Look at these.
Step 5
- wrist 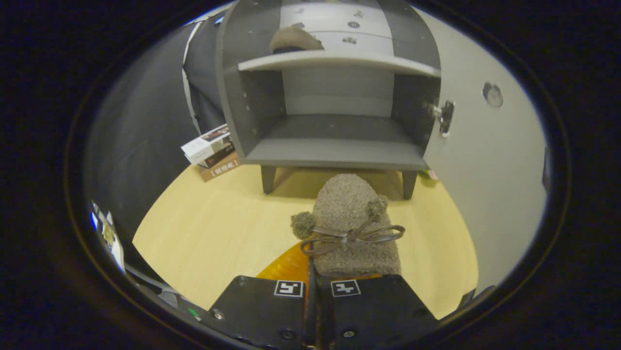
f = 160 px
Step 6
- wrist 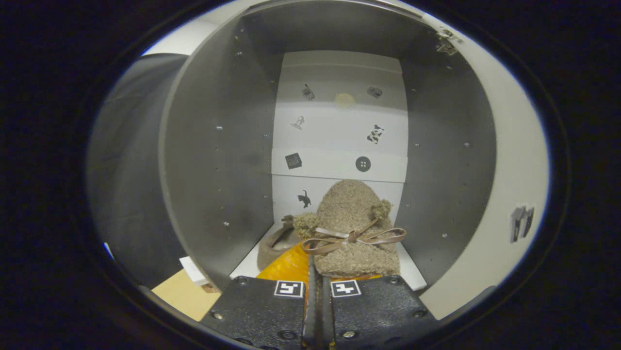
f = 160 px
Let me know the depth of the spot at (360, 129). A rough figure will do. Roughly 13 inches
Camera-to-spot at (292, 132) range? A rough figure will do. Roughly 13 inches
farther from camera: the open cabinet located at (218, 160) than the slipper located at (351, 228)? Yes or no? Yes
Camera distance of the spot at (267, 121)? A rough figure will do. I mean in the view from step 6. Roughly 12 inches
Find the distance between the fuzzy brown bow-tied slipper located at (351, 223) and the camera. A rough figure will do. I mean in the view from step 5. Roughly 5 inches
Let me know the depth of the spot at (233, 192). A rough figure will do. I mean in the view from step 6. Roughly 9 inches
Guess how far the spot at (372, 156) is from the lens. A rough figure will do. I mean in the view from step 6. Roughly 13 inches
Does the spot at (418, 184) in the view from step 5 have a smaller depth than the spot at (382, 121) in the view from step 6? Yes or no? No
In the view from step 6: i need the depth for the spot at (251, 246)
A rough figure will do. Roughly 11 inches
